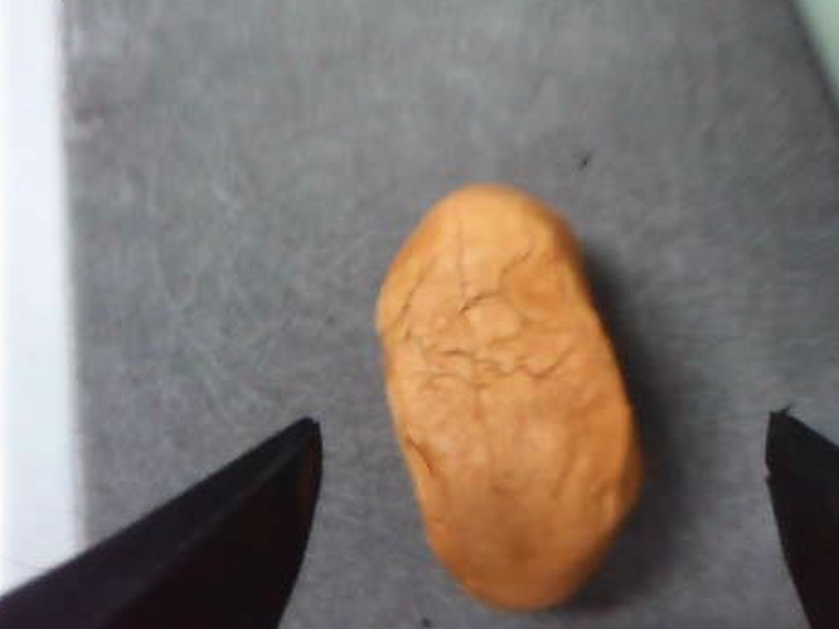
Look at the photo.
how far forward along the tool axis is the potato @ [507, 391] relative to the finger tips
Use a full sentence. To be level with the potato @ [507, 391], the gripper must still advance 3.9 cm.
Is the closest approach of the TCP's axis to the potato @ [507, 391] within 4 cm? Yes
